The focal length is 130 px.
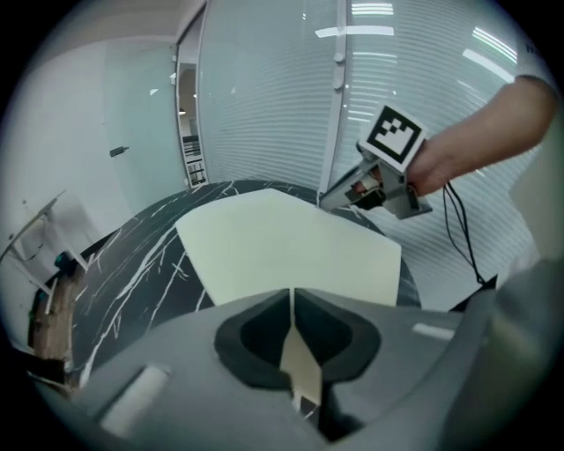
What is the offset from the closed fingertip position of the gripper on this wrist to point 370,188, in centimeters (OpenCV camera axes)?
(11.4, -10.4, 6.3)

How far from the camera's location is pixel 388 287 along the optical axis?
102 mm

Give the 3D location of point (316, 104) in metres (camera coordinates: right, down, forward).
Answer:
(0.106, -0.431, 0.378)

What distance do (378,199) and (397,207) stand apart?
3.6 cm

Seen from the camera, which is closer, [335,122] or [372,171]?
[372,171]

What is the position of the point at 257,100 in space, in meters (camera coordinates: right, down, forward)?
(-0.140, -0.586, 0.492)

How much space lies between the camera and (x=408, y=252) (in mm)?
415

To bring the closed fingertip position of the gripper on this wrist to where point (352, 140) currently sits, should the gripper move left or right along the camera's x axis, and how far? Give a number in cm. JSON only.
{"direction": "right", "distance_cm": 21.5}

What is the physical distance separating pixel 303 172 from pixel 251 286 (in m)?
0.534

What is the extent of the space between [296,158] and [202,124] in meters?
0.933

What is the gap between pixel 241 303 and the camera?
0.069 m

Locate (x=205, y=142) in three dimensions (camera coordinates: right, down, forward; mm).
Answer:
(-666, -670, 892)

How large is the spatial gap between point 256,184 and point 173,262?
0.417m

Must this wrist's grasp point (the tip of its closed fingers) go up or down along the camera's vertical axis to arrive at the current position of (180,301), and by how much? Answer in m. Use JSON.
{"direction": "down", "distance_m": 0.064}

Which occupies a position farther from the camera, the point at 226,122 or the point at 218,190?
the point at 226,122

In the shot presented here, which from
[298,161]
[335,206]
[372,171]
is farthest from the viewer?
[298,161]

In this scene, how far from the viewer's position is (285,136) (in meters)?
0.516

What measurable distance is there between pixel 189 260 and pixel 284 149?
553mm

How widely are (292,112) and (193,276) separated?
62.0 cm

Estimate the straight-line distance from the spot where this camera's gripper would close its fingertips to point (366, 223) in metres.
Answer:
0.323

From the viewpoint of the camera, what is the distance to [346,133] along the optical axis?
38.2 centimetres

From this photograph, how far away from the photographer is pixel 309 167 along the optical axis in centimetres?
52.4

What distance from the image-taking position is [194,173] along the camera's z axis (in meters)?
1.919

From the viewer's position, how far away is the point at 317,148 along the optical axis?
1.522 ft

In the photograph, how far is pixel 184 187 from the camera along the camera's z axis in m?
1.671

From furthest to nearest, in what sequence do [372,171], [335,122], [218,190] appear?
[218,190]
[335,122]
[372,171]

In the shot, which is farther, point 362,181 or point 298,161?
point 298,161
